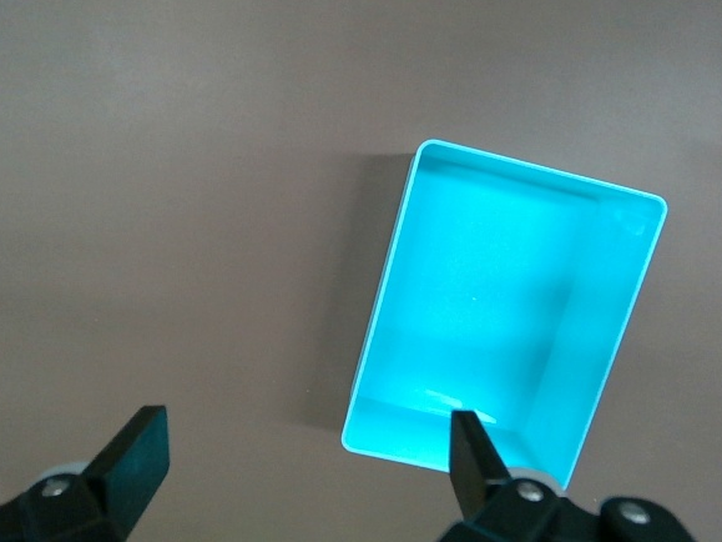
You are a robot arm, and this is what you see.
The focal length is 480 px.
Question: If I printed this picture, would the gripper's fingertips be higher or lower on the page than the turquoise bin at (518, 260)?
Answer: Lower.

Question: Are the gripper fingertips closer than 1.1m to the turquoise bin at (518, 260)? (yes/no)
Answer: Yes.

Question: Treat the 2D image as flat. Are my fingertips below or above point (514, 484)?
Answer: Above.

